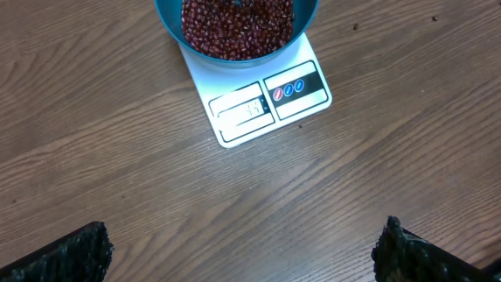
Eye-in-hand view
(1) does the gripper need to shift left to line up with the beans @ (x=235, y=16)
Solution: yes
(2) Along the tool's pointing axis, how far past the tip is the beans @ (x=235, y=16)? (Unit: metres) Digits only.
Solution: 0.286
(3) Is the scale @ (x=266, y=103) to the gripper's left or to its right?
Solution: right
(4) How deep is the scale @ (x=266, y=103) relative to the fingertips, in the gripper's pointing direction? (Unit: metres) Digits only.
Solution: 0.265
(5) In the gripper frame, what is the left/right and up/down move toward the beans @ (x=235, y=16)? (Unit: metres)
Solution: 0.016 left, then 0.055 up
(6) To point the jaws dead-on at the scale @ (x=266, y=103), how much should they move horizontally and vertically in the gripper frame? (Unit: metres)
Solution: 0.021 right, then 0.045 down
